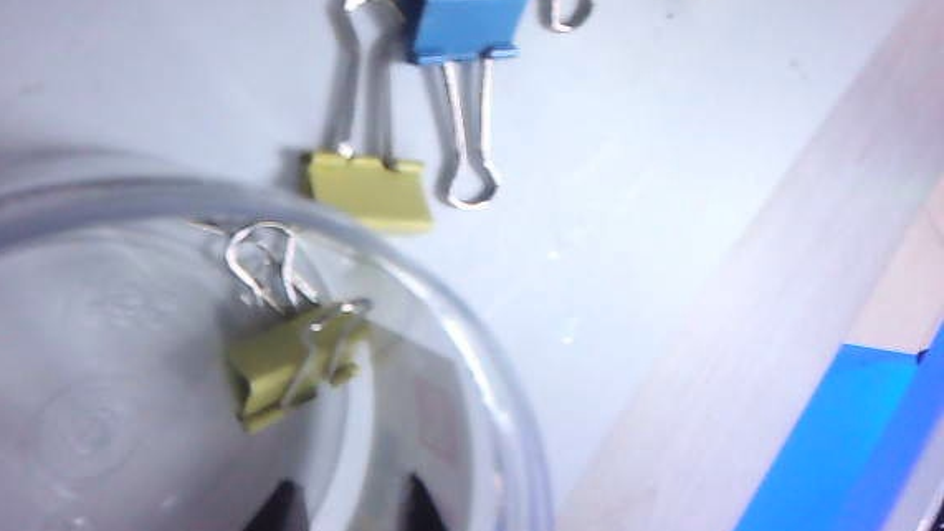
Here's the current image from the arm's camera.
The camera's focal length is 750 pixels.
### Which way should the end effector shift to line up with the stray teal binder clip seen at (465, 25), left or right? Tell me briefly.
Should be right.

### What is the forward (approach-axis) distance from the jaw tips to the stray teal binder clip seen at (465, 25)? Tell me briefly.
9cm or so.

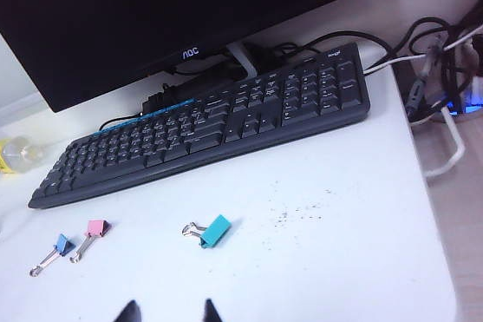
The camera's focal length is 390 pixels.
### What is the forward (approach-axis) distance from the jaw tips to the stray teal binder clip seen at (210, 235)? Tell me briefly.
16cm or so.

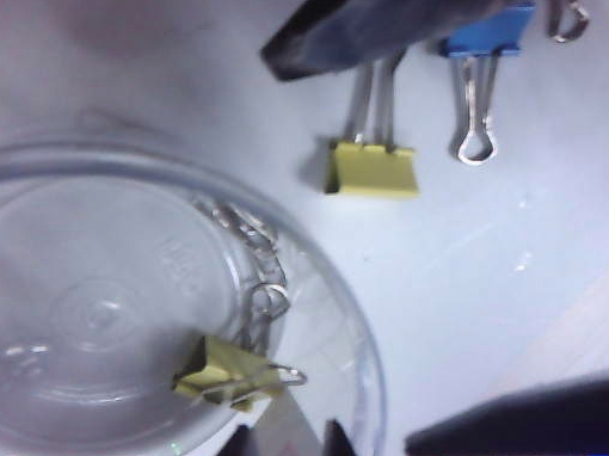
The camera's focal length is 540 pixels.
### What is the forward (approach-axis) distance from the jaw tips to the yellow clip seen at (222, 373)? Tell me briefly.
4cm or so.

